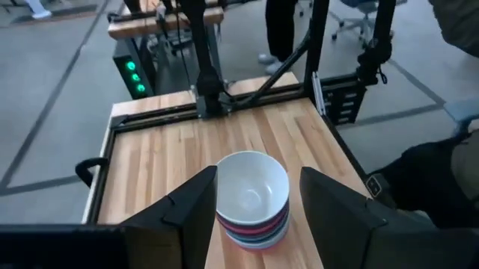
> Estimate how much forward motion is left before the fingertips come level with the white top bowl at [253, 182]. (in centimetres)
35
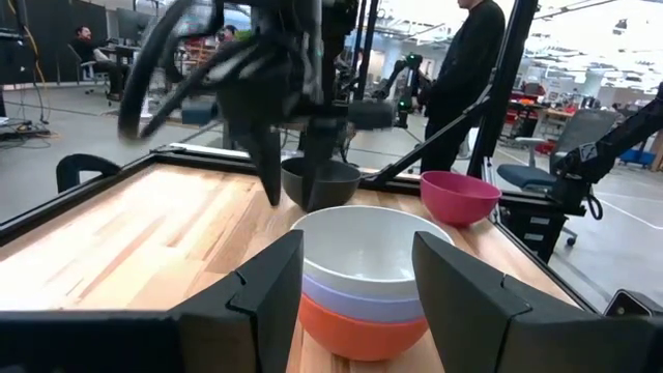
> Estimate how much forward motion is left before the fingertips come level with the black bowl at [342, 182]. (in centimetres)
42
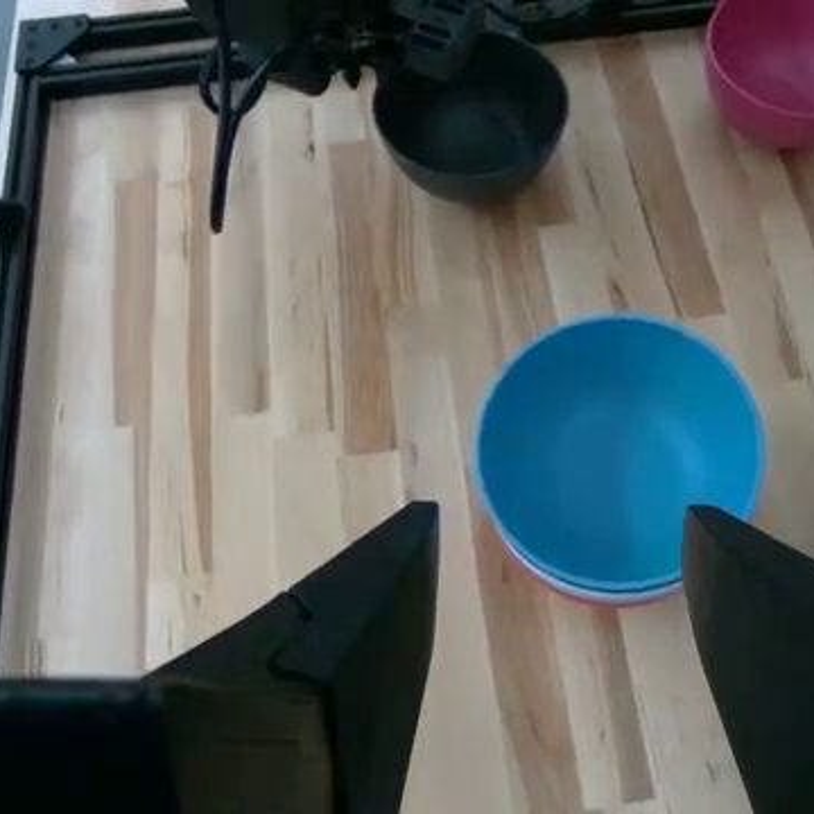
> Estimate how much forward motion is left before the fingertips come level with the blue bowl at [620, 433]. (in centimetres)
31
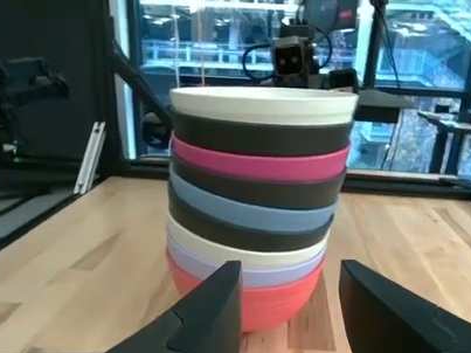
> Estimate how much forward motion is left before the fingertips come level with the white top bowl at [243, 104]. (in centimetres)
16
